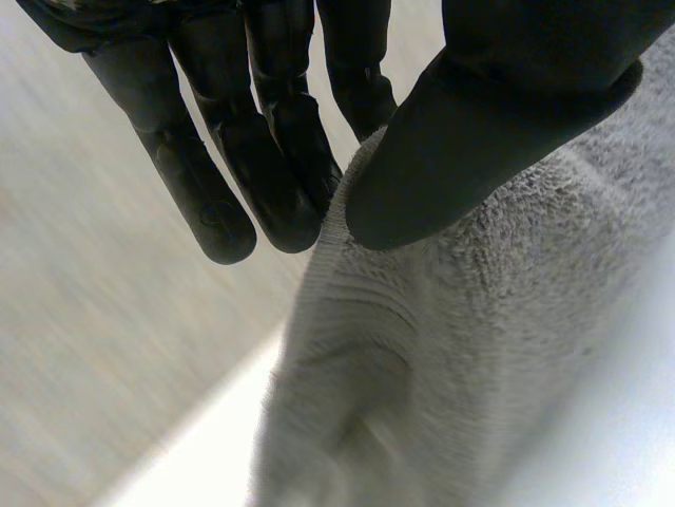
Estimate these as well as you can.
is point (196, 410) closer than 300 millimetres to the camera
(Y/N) N
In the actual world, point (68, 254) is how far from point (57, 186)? 92 millimetres
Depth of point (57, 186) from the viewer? 552 millimetres
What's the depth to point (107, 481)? 585 millimetres
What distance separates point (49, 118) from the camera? 546 millimetres
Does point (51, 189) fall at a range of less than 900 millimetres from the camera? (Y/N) Y
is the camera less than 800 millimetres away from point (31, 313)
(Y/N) Y
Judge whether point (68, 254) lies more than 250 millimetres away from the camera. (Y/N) Y
